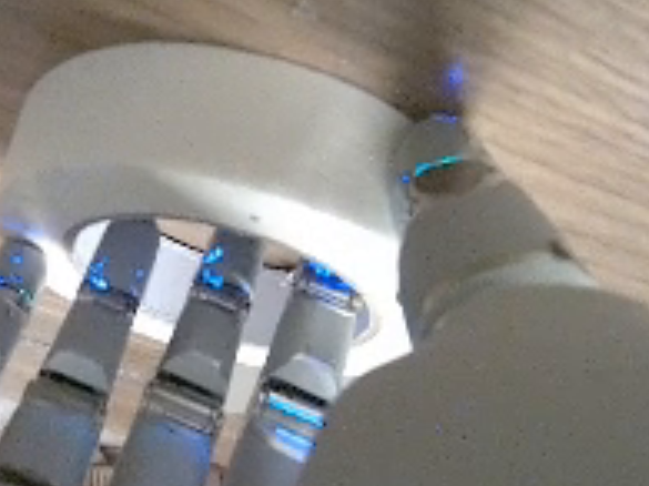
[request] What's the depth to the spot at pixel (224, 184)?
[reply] 4.0 inches
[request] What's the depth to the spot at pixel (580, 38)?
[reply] 3.8 inches
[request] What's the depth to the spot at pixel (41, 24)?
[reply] 4.1 inches
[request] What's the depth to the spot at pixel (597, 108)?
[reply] 4.2 inches
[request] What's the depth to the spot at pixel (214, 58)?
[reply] 4.0 inches
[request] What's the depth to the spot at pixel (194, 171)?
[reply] 4.0 inches
